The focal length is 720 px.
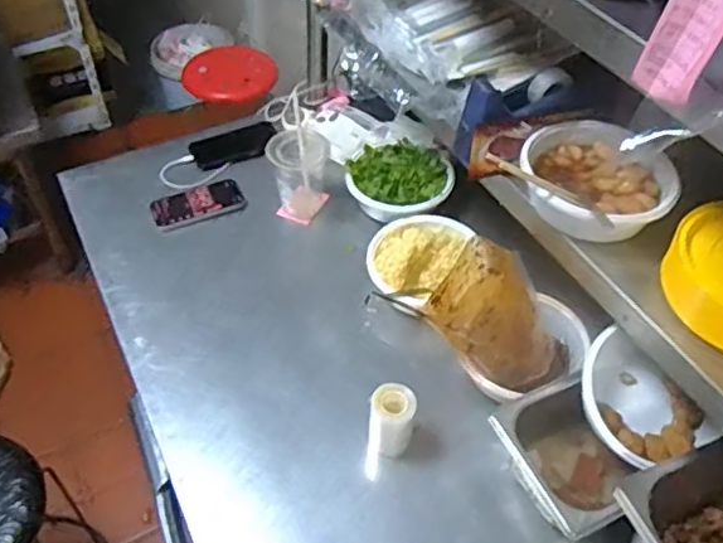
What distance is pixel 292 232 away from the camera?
3.754 ft

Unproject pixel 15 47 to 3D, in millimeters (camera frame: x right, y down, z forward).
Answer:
(-1122, -727, 2296)

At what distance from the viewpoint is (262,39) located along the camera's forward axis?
2.783 m

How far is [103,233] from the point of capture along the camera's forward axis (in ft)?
3.753

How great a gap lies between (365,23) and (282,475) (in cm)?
65.3

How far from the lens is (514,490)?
86.7 cm

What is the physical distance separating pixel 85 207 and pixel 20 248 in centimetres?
101.3

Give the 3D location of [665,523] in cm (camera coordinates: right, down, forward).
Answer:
(33.8, 27.9, 80.6)

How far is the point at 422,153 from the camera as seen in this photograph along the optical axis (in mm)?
1173

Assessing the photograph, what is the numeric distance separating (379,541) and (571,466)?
0.241 metres

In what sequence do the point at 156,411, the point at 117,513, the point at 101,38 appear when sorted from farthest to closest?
the point at 101,38 → the point at 117,513 → the point at 156,411

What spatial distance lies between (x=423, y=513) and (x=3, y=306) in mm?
1700

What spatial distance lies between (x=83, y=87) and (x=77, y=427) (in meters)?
1.222

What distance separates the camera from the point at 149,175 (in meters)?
1.227

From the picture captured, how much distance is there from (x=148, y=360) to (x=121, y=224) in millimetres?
293

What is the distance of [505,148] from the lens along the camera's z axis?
0.838m

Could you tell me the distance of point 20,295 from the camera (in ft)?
6.983

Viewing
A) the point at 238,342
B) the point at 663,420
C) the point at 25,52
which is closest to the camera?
the point at 663,420

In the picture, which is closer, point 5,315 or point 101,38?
point 5,315

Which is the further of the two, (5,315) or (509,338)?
(5,315)

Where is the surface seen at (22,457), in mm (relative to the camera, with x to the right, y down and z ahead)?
(-570, 313, 1214)

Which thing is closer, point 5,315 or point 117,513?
point 117,513

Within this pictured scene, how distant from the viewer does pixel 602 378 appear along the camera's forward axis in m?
0.849
